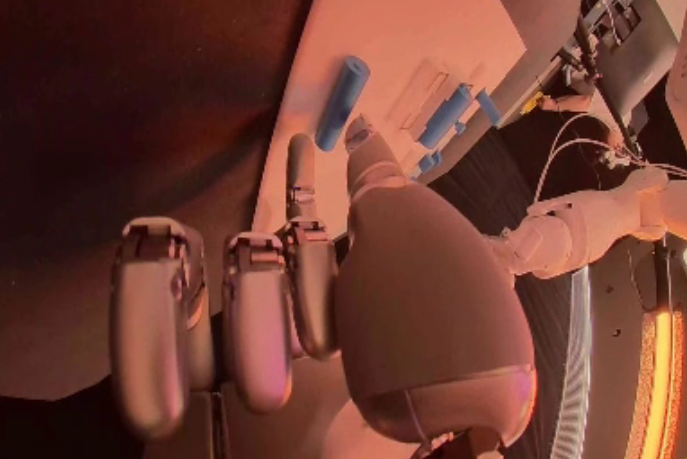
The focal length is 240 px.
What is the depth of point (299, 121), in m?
0.131
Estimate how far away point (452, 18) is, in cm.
13.5
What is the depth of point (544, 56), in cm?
41.2
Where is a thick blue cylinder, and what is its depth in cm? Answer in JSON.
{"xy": [355, 74], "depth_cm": 10.8}
